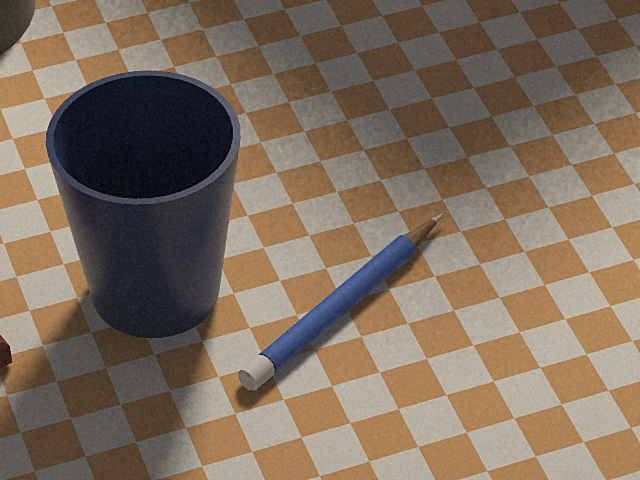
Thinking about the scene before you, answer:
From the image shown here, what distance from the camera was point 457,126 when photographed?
102.2 centimetres

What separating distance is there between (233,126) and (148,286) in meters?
0.07

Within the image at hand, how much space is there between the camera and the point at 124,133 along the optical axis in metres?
0.93

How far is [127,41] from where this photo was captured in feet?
3.49

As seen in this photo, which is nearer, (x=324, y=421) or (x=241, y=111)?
(x=324, y=421)

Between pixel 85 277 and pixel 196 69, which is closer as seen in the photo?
pixel 85 277

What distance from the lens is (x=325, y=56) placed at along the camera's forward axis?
3.462ft

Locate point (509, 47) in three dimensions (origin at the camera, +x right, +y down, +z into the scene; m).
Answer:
(0.088, -0.090, 1.059)

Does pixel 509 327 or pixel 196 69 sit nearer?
pixel 509 327

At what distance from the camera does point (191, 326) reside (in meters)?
0.94

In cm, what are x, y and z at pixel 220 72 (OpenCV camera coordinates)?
(-4.6, -7.7, 104.8)

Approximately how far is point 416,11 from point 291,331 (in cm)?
22.0

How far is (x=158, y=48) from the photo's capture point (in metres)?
1.06

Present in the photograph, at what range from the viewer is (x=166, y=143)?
93.3 cm

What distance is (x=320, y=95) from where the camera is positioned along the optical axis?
103.6cm

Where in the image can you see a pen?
(333, 307)

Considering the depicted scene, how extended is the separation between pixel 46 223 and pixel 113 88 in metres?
0.09

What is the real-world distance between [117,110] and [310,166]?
11.6 centimetres
